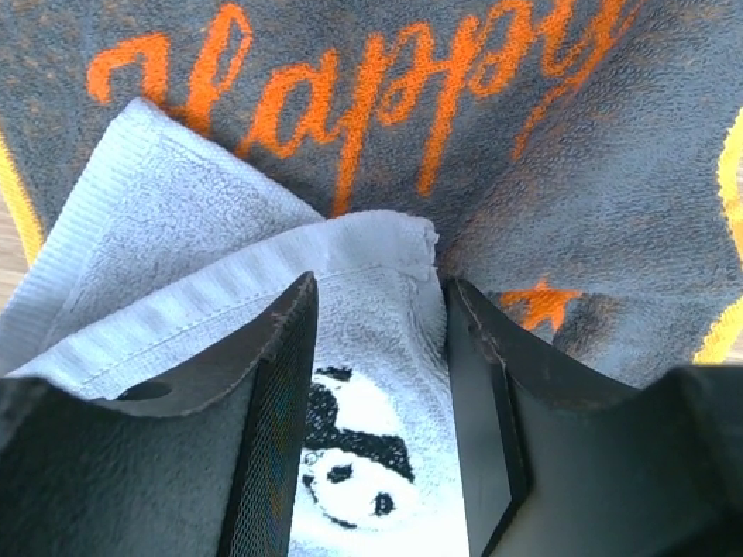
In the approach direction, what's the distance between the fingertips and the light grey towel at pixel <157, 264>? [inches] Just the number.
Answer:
0.8
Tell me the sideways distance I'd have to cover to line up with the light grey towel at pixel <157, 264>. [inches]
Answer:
left by 2.8
